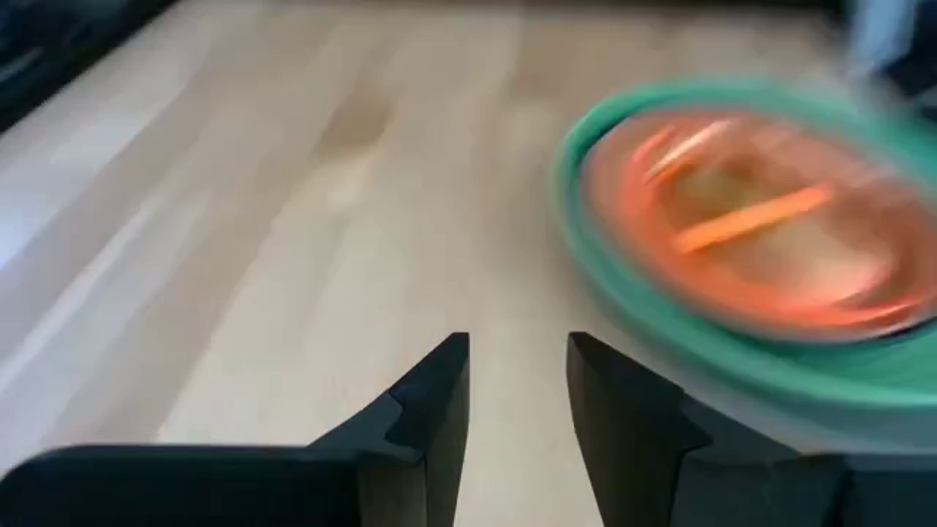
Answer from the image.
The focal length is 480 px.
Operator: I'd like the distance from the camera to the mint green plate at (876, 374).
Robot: Looks like 20.5 cm.
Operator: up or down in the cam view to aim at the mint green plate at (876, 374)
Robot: Nudge it down.
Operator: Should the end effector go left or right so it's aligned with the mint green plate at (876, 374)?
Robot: Looks like right.
